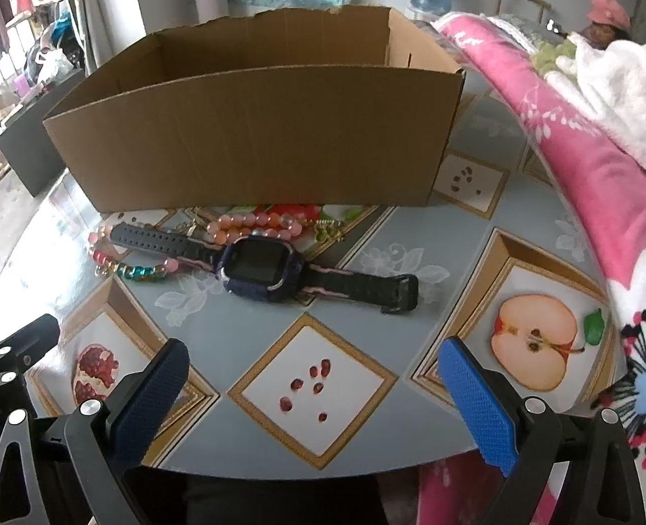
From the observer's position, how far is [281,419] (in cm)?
14.1

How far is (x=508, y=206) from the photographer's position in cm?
21.1

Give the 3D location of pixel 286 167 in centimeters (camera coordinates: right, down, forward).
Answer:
(-2.3, -6.1, 18.9)

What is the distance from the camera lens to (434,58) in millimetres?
163

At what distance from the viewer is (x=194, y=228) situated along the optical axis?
21.1cm

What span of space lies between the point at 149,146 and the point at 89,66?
1660 mm

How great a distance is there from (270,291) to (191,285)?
0.06 m

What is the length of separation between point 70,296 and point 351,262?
0.22 meters

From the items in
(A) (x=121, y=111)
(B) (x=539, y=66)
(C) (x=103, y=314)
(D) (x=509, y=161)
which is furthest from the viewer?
(B) (x=539, y=66)

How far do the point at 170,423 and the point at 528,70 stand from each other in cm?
62.1

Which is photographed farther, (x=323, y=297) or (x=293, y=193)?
(x=293, y=193)

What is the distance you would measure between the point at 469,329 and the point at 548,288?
0.07m

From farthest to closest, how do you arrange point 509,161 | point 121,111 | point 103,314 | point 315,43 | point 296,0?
point 296,0 → point 315,43 → point 509,161 → point 103,314 → point 121,111

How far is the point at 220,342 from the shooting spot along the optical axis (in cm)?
16.4

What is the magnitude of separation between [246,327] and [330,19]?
0.32 metres

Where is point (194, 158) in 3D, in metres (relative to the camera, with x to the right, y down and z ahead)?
(-0.084, -0.068, 0.181)

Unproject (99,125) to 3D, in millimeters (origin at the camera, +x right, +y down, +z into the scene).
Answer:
(-147, -90, 149)

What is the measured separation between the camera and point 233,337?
0.17 m

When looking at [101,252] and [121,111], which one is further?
[101,252]

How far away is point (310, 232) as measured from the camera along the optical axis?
0.677ft

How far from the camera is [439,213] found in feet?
0.70

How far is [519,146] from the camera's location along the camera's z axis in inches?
9.82
